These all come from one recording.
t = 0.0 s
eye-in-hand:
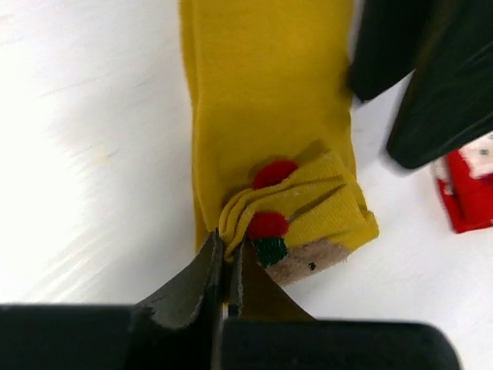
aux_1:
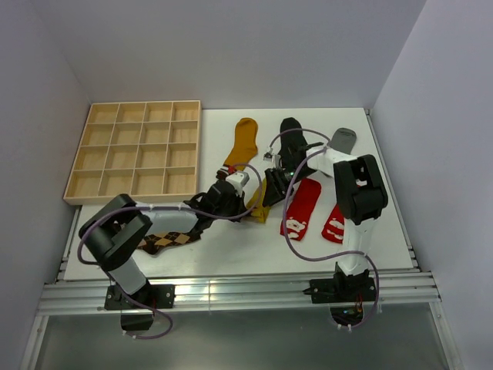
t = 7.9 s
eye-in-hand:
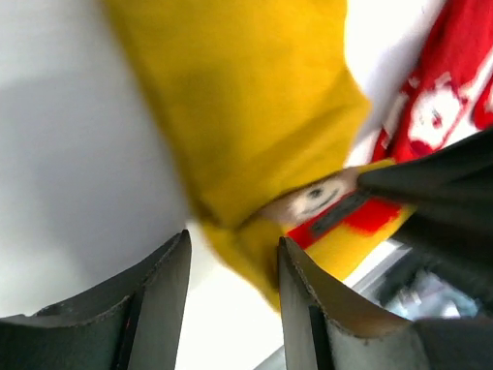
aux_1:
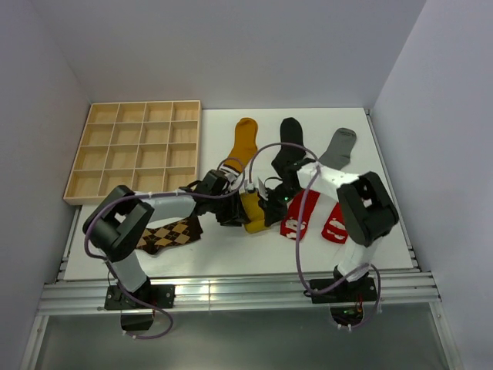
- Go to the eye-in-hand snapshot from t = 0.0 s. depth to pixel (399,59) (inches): 6.0
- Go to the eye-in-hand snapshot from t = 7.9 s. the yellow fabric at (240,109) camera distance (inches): 5.1
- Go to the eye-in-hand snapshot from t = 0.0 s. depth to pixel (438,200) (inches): 8.2
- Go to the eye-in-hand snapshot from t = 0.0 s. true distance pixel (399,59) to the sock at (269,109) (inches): 2.2
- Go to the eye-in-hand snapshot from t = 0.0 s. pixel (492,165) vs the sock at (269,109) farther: pixel (492,165)
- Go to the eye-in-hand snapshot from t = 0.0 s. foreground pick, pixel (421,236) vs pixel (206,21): pixel (206,21)
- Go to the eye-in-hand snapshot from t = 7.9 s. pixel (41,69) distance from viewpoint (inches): 3.6
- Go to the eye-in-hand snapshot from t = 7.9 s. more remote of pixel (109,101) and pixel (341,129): pixel (341,129)
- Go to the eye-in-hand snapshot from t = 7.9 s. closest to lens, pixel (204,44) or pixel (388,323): pixel (388,323)
